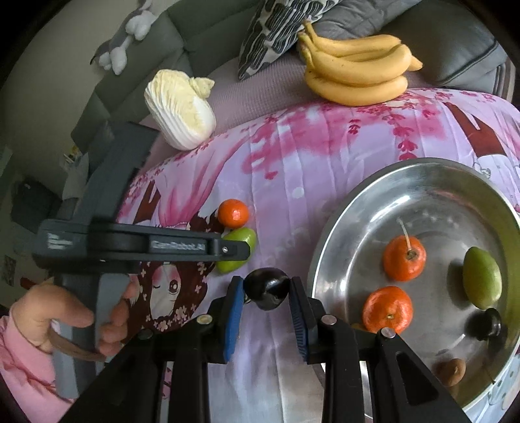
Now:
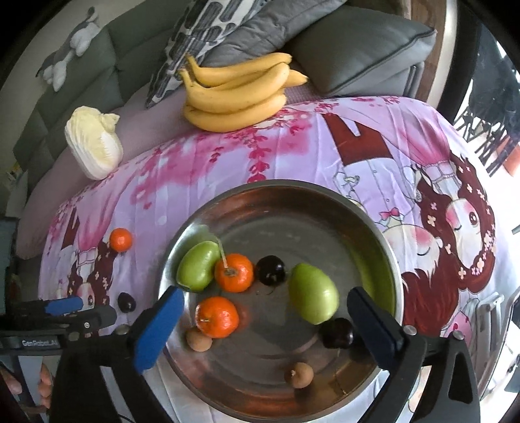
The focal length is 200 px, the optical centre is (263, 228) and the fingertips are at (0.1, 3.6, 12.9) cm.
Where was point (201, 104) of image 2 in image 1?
[331, 71]
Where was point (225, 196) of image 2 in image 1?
[396, 169]
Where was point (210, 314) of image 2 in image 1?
[393, 307]
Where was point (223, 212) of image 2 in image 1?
[388, 188]
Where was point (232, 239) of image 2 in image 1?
[395, 220]
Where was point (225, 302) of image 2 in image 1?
[403, 291]
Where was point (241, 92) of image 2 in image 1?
[374, 66]
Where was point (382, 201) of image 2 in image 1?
[508, 196]
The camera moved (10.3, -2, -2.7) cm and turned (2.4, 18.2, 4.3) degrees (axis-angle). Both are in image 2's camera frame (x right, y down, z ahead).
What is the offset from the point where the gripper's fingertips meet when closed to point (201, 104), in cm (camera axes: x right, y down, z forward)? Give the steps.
Match in image 1: (331, 71)
Lens distortion: too large to triangulate
Depth by eye ≈ 24.5 cm
Right of the camera ≈ -9.3 cm
Down from the camera ≈ -18.4 cm
From the fingertips = (right, down, depth) - fingertips = (-9.3, -18.4, 24.5) - (0.1, 3.6, 12.9) = (-9.4, -22.0, 11.6) cm
Is that point where the fingertips would close? no
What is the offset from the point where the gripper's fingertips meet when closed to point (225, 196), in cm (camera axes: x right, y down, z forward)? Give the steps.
Match in image 1: (396, 169)
Lens distortion: too large to triangulate
Depth by eye ≈ 20.3 cm
Right of the camera = (x - centre x) * depth / focal length = (225 - 263) * 20.3 / 200 = -3.9 cm
Down from the camera = (y - centre y) * depth / focal length = (196 - 228) * 20.3 / 200 = -3.2 cm
From the fingertips = (right, down, depth) - fingertips = (-3.9, -3.2, 20.3) - (0.1, 3.6, 12.9) = (-4.0, -6.8, 7.4) cm
Is that point where the fingertips would close? no
